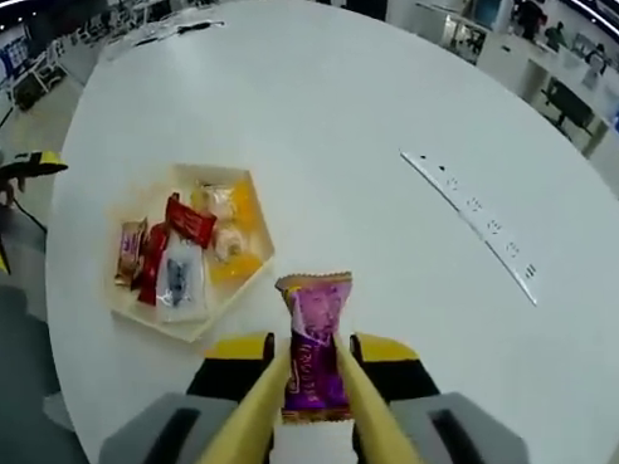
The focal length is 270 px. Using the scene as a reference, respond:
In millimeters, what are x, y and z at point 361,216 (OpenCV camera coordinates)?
(61, -18, 307)

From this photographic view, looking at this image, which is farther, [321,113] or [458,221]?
[321,113]

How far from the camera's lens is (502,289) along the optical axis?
255 millimetres

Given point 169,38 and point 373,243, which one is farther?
point 169,38

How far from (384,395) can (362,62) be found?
680 millimetres

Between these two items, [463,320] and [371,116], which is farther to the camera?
[371,116]

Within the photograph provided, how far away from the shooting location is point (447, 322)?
9.44 inches

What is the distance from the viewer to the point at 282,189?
327 millimetres

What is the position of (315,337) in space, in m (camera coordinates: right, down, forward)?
(0.003, 0.052, 0.122)

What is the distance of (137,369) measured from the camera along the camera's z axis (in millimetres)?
206

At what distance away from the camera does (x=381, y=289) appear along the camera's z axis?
0.858 feet

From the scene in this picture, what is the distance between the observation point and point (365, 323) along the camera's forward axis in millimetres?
243

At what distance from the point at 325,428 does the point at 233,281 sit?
16.4 cm

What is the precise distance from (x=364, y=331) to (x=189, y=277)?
180 millimetres

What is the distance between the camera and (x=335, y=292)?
0.450 ft

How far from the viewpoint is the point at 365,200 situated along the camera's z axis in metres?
0.320

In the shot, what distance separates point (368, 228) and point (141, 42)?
123.7 centimetres

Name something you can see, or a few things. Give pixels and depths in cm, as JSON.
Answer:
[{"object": "purple snack packet", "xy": [316, 348], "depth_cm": 12.0}, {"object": "white table", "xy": [356, 128], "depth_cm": 39.5}, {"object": "beige hexagonal tray", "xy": [150, 320], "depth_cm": 22.1}, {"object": "grey strip", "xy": [471, 223], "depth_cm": 30.5}]
